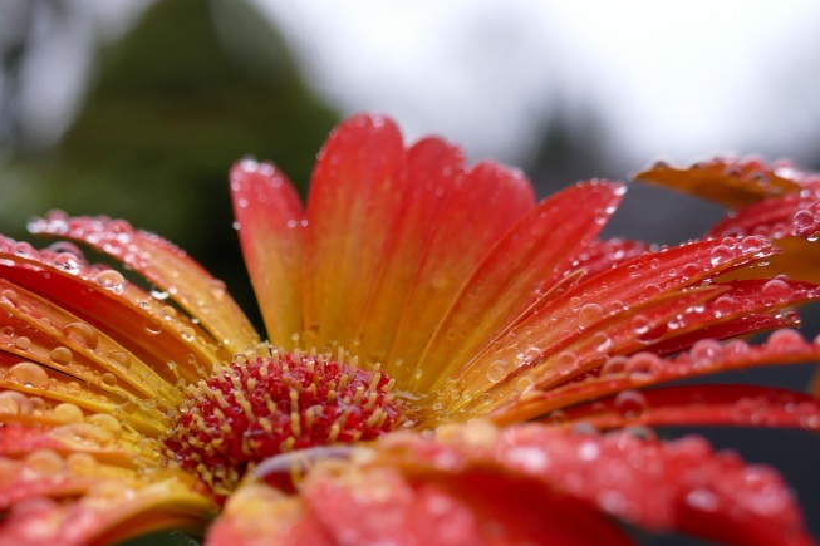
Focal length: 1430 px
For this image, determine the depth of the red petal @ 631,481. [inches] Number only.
4.0

